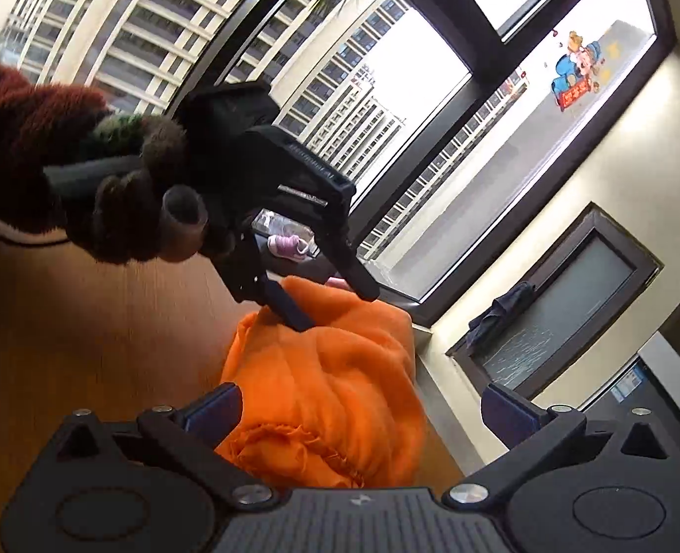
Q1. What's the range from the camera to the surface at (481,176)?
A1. 5.9 feet

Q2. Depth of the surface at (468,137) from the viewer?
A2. 4.2 feet

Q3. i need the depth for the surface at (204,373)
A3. 0.9 feet

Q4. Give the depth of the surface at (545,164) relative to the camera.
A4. 4.9 feet

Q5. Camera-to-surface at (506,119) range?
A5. 4.2 feet

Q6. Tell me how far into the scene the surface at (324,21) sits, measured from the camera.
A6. 2.8 feet

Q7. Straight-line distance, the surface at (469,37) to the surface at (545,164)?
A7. 2.7 feet

